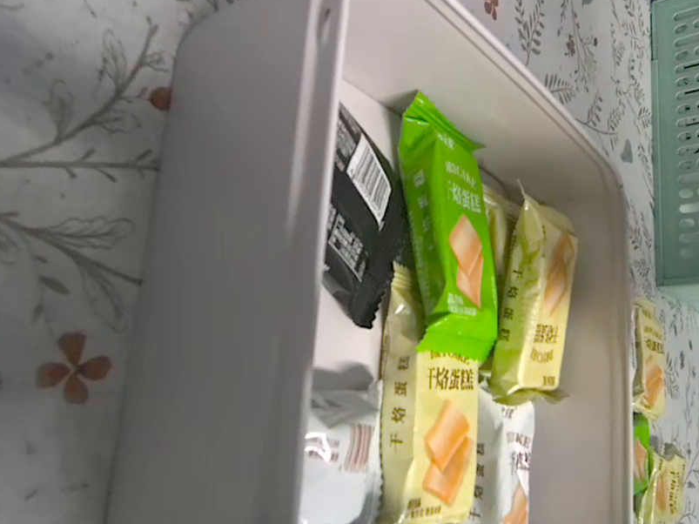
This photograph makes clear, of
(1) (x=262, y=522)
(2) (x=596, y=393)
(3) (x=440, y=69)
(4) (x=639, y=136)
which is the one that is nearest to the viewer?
(1) (x=262, y=522)

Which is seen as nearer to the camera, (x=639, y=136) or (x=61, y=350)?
(x=61, y=350)

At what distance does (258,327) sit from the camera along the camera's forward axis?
0.113m

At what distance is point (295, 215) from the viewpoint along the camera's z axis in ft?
0.368

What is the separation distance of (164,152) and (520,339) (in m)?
0.139

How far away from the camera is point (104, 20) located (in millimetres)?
143

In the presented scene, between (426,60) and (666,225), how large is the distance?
1.289ft

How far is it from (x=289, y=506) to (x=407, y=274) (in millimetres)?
113

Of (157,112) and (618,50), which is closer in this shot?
(157,112)

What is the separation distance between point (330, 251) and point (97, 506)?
85mm

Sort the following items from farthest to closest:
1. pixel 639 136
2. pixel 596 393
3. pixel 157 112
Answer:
pixel 639 136 → pixel 596 393 → pixel 157 112

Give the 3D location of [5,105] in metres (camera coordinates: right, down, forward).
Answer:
(-0.070, -0.030, 0.127)

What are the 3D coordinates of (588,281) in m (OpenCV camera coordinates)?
(0.110, 0.008, 0.259)

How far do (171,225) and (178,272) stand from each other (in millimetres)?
12

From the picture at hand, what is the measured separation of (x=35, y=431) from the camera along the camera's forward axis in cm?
12.7

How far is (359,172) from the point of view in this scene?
18.9 cm

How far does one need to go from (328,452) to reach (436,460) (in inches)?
2.32

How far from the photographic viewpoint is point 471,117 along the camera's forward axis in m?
0.211

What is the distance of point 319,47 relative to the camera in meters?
0.117

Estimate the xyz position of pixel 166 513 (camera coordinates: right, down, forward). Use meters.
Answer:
(-0.036, 0.047, 0.121)

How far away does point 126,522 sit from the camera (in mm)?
130

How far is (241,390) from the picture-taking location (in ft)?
0.373

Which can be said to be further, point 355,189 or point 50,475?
point 355,189
